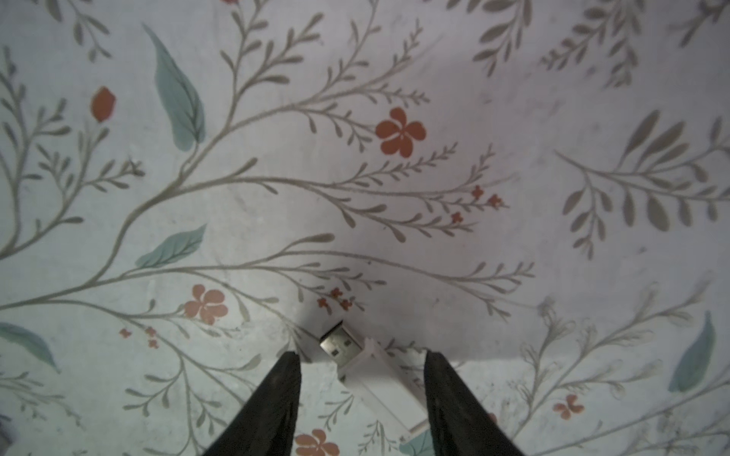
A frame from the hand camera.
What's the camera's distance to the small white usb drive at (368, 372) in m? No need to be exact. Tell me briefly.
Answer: The camera is 0.09 m from the small white usb drive at (368, 372).
